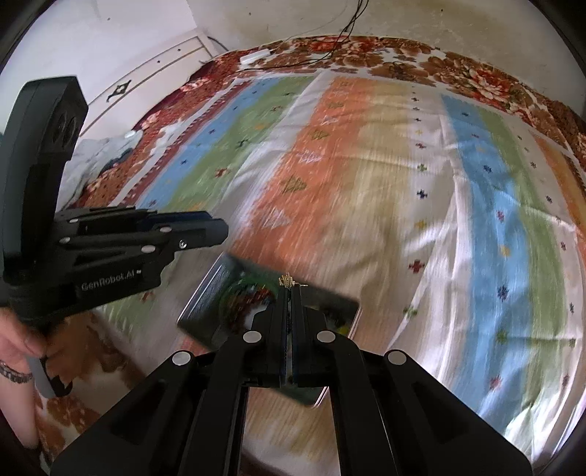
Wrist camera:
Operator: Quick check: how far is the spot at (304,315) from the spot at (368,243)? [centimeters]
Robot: Roughly 18.7 cm in a straight line.
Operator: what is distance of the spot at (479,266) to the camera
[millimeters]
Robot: I'd estimate 207 mm.
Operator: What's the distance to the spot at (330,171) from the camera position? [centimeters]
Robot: The depth is 33.4 cm.
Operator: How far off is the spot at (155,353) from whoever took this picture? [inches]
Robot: About 8.6 in from the camera.
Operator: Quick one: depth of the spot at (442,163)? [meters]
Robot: 0.295 m, roughly.
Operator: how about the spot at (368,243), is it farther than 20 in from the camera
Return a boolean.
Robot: False
